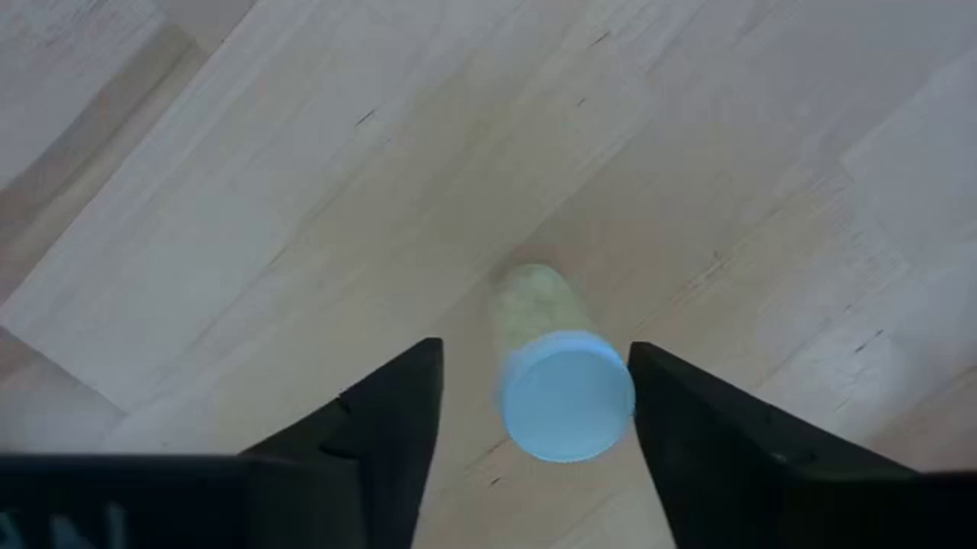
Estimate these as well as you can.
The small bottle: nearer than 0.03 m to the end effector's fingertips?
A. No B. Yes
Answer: B
